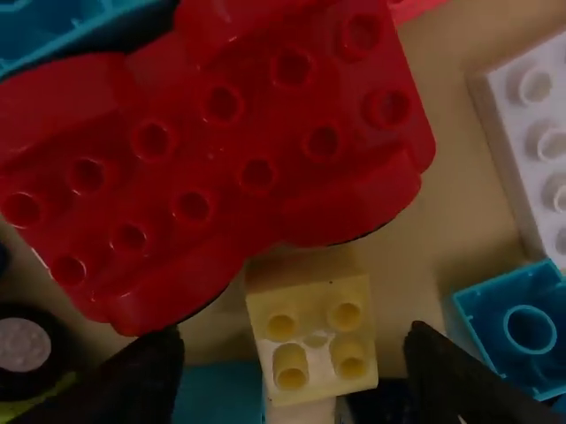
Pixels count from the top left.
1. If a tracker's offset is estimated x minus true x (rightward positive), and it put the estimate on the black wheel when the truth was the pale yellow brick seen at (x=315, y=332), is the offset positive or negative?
negative
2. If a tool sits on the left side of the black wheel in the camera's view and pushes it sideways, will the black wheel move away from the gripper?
no
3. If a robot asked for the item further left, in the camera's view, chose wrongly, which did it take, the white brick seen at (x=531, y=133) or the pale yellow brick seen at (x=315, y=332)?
the white brick
